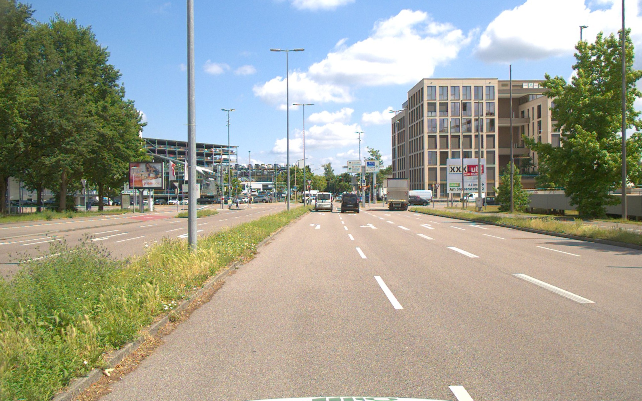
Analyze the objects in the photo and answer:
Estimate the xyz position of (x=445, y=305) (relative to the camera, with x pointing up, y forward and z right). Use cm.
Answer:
(-147, 768, 169)

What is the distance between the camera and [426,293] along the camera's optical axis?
28.6 ft

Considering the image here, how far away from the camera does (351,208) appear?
2079 inches

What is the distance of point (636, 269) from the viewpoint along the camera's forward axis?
1175 cm

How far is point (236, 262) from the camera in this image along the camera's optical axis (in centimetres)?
1180

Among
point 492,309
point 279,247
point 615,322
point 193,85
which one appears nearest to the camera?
point 615,322

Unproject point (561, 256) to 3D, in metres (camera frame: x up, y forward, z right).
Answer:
(-1.49, 14.24, 6.21)

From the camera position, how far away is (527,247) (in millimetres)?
16591

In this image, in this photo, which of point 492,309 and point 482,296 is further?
point 482,296

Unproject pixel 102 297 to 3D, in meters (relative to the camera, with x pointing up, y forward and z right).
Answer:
(-1.17, 6.61, -2.74)

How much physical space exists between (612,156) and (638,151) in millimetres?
1618

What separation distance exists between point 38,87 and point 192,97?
3712 cm

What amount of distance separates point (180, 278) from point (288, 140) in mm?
34174

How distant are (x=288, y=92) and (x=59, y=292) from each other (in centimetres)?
3699

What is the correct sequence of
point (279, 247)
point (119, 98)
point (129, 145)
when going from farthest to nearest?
point (119, 98)
point (129, 145)
point (279, 247)

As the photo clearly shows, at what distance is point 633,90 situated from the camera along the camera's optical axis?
30.0 metres

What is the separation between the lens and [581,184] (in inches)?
1249

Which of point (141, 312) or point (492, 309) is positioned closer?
point (141, 312)

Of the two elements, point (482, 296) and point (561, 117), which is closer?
point (482, 296)

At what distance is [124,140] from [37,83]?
17.4 m

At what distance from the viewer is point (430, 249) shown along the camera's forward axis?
52.6 feet

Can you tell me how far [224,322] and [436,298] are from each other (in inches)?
132

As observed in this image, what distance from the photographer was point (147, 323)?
232 inches
